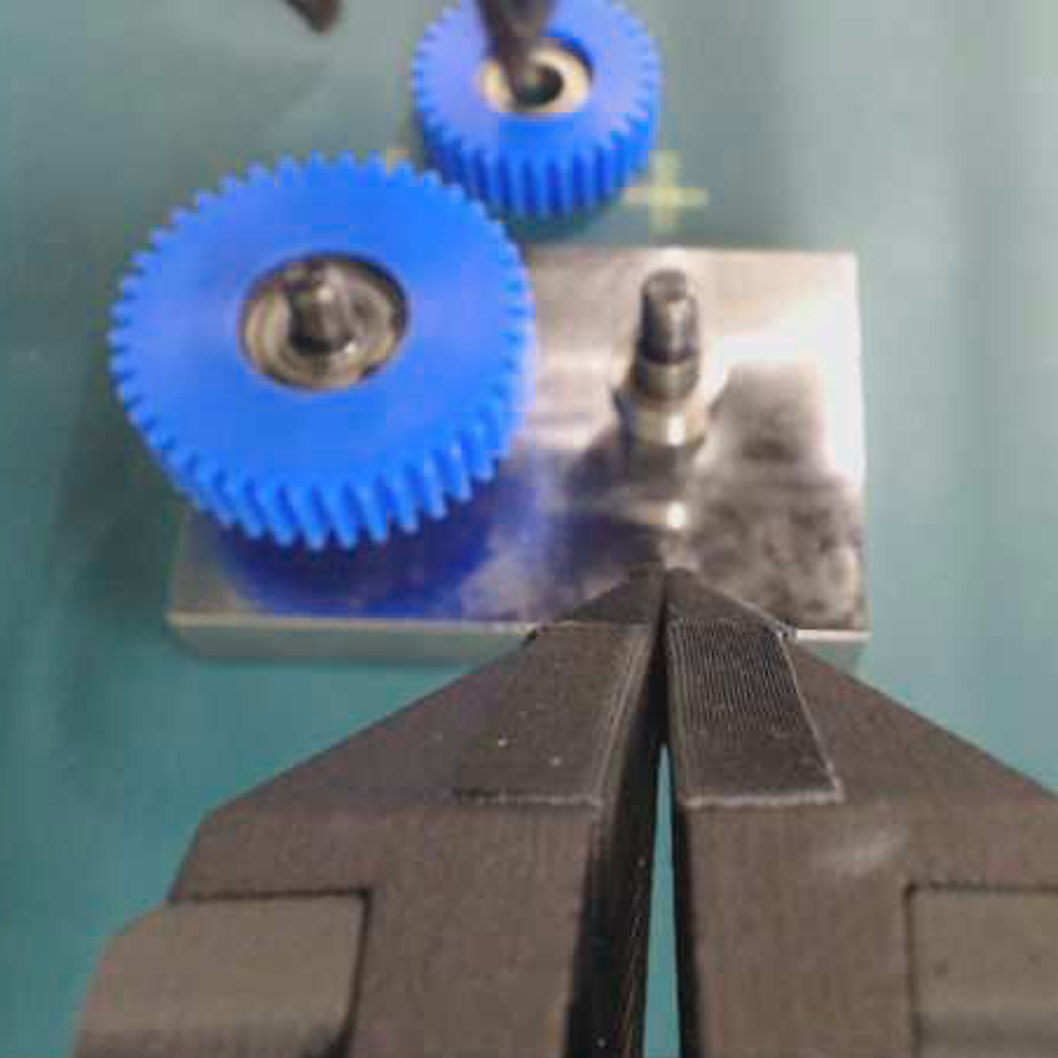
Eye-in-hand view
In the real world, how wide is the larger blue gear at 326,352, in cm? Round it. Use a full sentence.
The physical width of the larger blue gear at 326,352 comes out to 8 cm.
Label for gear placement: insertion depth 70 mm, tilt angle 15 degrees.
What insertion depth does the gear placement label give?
The label gives an insertion depth of 70 mm.
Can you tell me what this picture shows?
A dark gripper points toward a shiny metal base with an upright pin and a blue gear mounted on it, while another blue gear sits behind on a green surface.
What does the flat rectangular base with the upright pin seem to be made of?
Shiny metal, possibly steel
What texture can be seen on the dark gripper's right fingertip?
It has a raised panel covered in fine parallel ridges.
